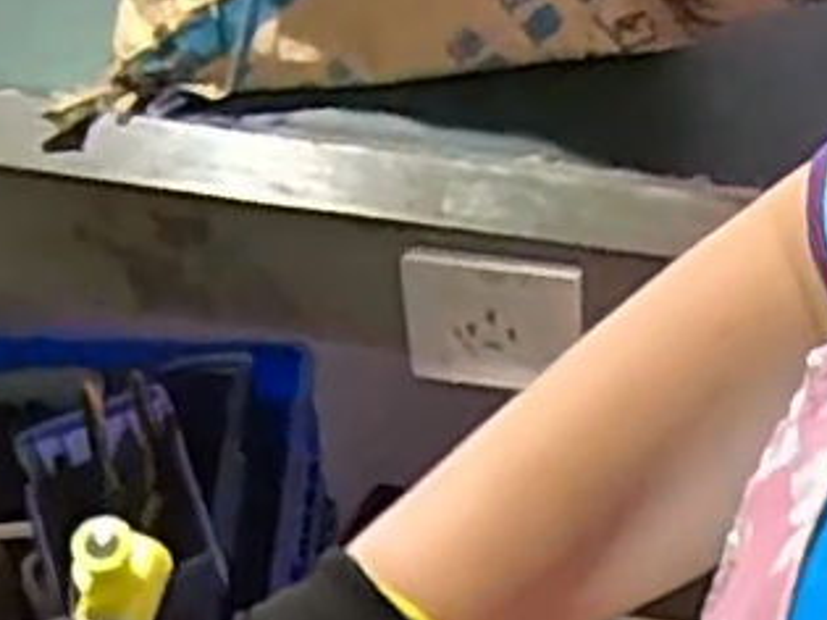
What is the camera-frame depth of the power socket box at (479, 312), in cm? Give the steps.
Edge pixels: (403, 320), (583, 320)
Physical size parallel to the image plane ≈ 9.0 cm
Size in the image = 583 − 403 = 180 px
Focal length ≈ 1540 px
Distance = focal length × physical size ÷ size in the image = 1540 × 9.0 ÷ 180 = 77.0 cm
